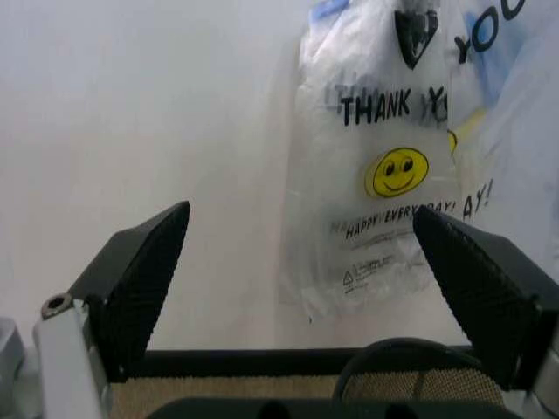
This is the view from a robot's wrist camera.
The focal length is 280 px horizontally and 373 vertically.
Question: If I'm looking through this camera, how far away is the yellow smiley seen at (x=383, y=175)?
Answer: 17.8 inches

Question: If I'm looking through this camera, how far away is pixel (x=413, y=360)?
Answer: 24.9 inches

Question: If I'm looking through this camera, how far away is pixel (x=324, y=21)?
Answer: 14.6 inches

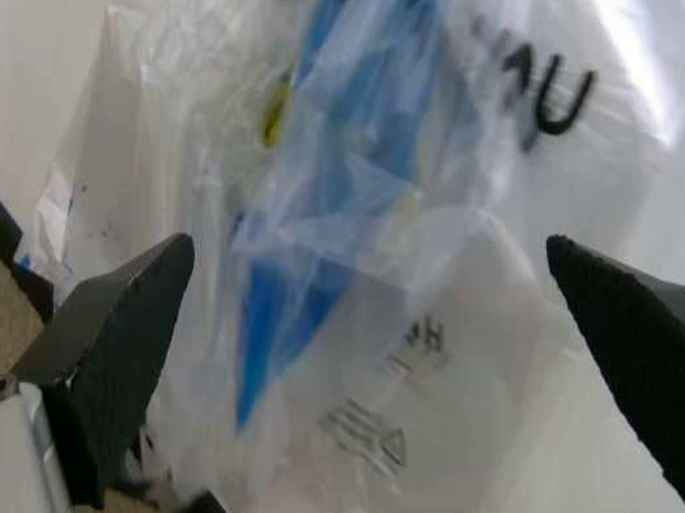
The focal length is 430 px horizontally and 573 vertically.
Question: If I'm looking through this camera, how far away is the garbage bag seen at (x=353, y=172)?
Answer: 10.7 inches

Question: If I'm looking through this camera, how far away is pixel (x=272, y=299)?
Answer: 11.6 inches

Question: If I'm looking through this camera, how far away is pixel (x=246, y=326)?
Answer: 12.1 inches

